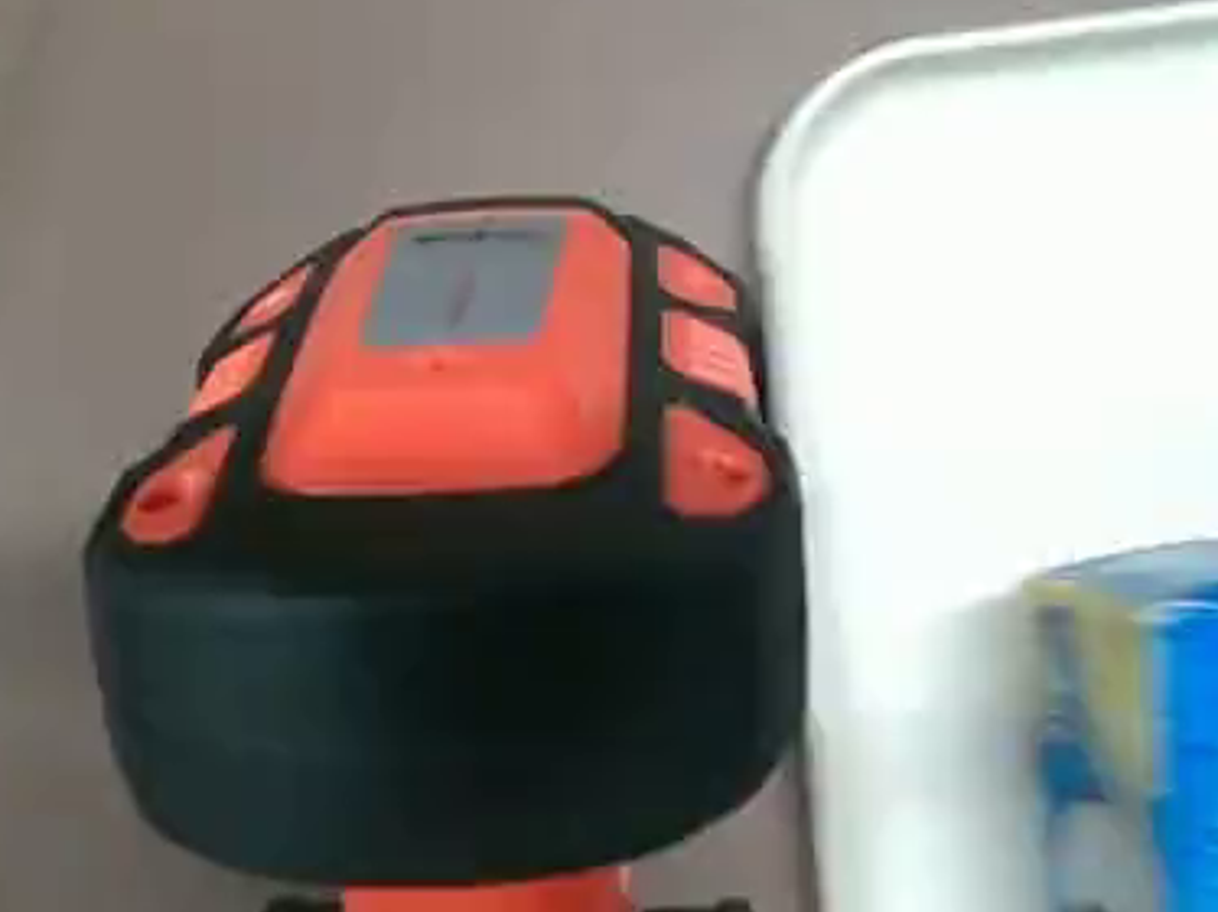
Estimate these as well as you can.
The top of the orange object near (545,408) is 18.4cm above the work surface.
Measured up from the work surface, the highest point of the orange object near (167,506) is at 18.9cm.
